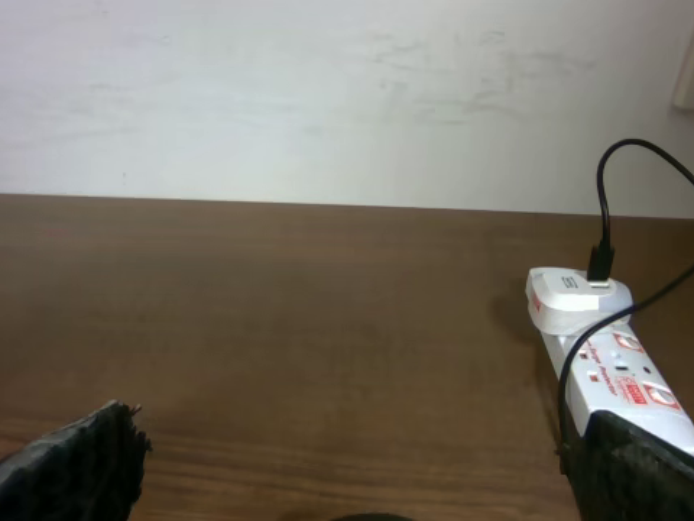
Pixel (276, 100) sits 57.7 centimeters from the camera.
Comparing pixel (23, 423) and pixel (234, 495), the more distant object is pixel (23, 423).
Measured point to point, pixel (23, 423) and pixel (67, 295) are 15.9 centimeters apart.
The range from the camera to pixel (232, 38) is 54.6 centimeters.
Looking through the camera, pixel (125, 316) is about 42.1 centimeters away.
